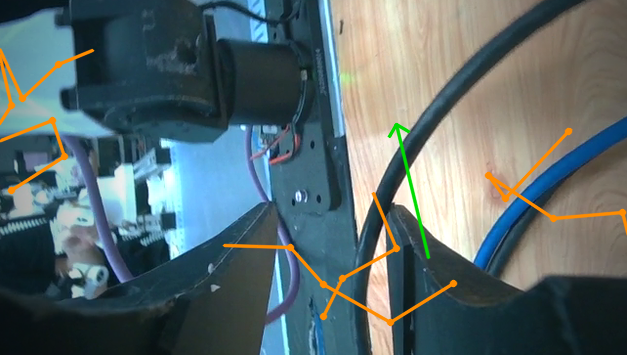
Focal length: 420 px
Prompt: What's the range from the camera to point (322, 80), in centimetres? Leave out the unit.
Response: 30.4

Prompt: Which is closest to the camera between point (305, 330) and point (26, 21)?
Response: point (26, 21)

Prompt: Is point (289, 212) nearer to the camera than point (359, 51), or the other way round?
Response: point (359, 51)

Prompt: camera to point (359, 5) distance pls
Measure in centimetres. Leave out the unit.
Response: 26.8

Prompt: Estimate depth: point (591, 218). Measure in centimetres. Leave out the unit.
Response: 15.4

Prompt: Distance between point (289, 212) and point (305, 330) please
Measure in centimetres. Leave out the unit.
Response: 9.7

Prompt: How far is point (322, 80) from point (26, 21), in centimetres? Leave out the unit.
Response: 17.8

